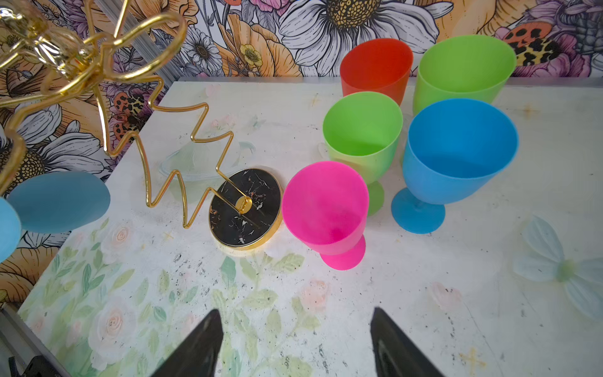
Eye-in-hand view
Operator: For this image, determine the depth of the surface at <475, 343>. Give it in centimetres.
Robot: roughly 25.5 centimetres
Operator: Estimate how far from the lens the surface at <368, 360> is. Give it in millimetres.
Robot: roughly 276 millimetres
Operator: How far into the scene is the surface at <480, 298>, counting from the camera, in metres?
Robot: roughly 0.269 metres
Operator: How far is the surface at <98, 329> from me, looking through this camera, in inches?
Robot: roughly 16.1 inches
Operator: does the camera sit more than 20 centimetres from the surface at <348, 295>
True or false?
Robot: true
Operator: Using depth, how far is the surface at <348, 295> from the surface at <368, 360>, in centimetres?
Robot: roughly 7.6 centimetres
